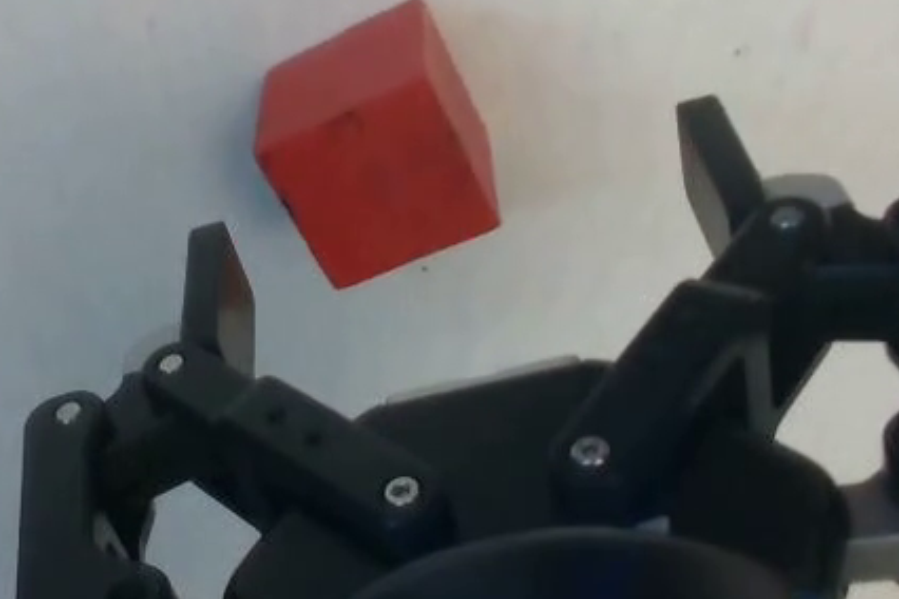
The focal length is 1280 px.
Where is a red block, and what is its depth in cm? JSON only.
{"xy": [372, 150], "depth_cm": 31.8}
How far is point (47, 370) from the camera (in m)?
0.436
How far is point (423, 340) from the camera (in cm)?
41.9
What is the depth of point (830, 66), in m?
0.353
